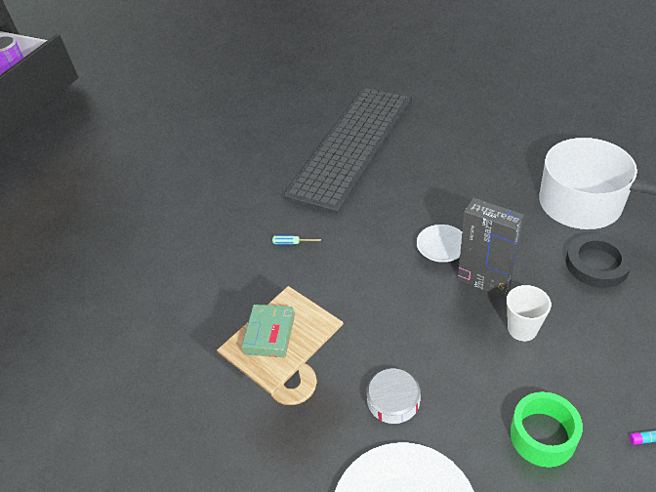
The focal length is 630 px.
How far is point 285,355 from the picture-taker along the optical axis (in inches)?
36.46

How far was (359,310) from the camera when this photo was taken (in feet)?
3.769

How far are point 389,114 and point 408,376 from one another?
73.0cm

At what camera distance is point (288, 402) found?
1028 millimetres

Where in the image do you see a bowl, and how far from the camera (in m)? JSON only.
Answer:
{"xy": [440, 243], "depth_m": 1.236}

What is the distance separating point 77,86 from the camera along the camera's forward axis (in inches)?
69.16

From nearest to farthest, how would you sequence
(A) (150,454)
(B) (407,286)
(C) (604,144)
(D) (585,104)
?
1. (A) (150,454)
2. (B) (407,286)
3. (C) (604,144)
4. (D) (585,104)

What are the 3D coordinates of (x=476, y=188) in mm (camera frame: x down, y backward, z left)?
(-122, -1338, -318)

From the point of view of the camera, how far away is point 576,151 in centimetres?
129.6

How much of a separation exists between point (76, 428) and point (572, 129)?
1.198 m

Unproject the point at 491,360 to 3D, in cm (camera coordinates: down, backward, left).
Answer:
(19.3, -105.3, -27.5)

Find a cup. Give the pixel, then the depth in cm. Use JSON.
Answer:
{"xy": [526, 307], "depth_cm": 108.3}

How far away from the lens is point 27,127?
164.2 centimetres

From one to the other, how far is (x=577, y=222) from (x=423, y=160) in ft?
1.197

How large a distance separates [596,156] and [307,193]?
1.995 ft

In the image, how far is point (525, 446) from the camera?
2.993 ft

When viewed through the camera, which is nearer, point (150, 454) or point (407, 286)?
point (150, 454)

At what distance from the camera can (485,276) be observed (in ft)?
3.695

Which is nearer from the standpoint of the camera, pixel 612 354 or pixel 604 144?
pixel 612 354
